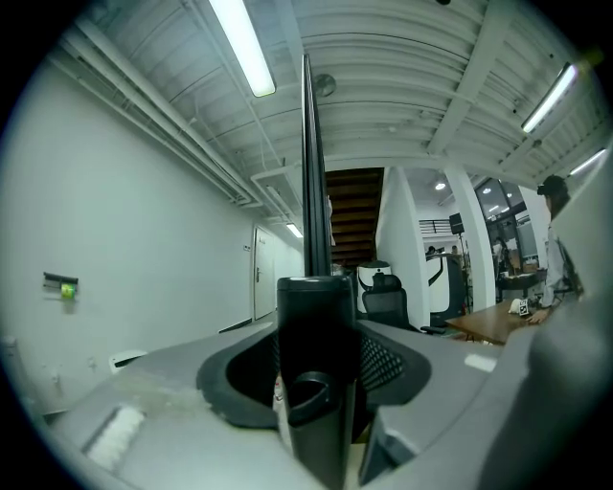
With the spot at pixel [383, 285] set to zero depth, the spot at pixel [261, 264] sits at 6 feet.
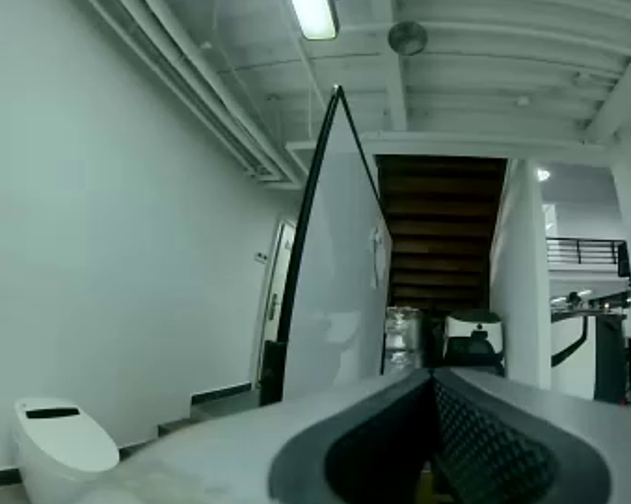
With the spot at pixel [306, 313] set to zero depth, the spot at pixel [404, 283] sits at 9 feet.
